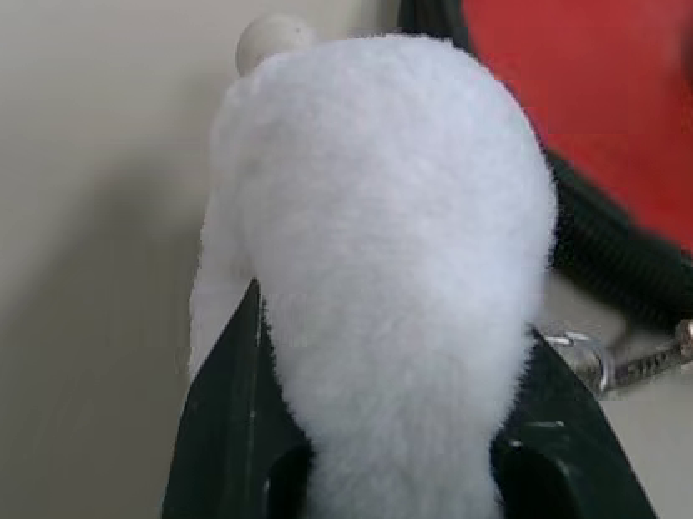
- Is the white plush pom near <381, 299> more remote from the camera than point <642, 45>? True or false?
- False.
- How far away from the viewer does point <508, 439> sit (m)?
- Roughly 0.061 m.
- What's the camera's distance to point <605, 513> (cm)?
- Approximately 5.9 cm.
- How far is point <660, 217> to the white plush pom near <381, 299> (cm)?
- Around 10.5 cm, point to point.
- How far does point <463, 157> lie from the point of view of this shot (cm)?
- Maybe 6.5 cm.
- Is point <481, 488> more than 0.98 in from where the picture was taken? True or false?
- True.
